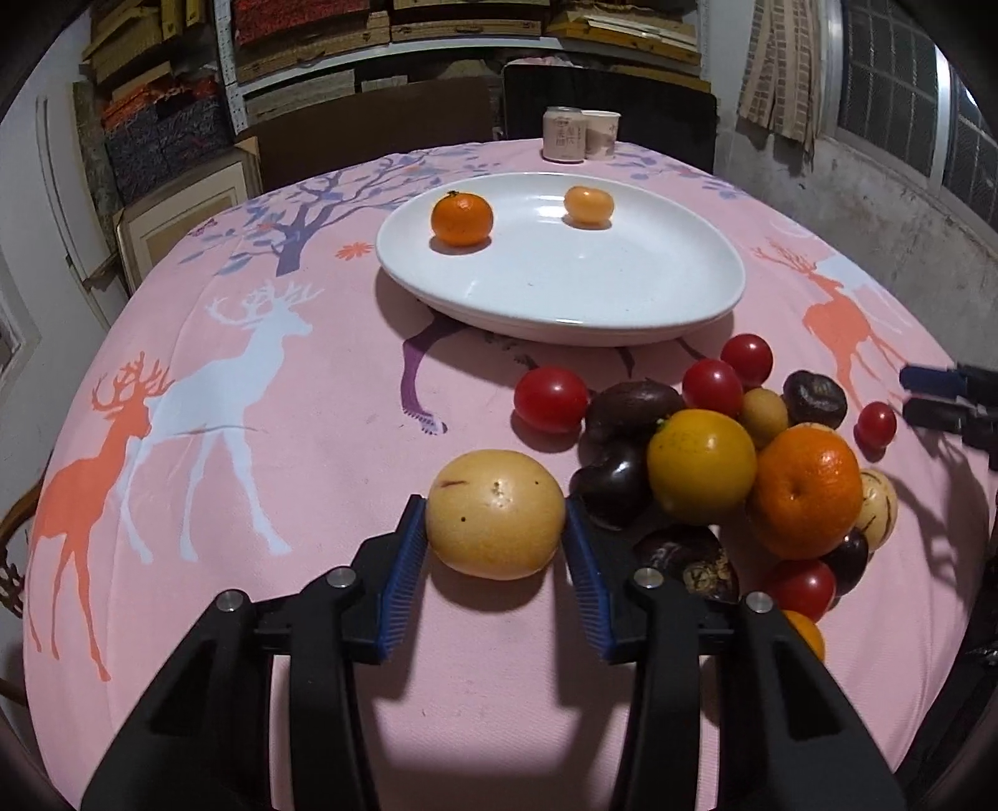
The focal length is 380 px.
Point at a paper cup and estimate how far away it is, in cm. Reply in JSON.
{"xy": [600, 135], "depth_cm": 47.5}
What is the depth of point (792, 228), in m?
0.347
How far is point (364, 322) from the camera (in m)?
0.224
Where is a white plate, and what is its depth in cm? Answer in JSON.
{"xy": [624, 300], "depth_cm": 22.2}
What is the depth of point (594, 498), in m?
0.126
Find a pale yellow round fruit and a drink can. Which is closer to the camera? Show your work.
Pale yellow round fruit: at (496, 513), depth ≈ 10.5 cm
Drink can: at (564, 135), depth ≈ 45.7 cm
Comparison: 10.5 < 45.7
Closer to the camera: pale yellow round fruit
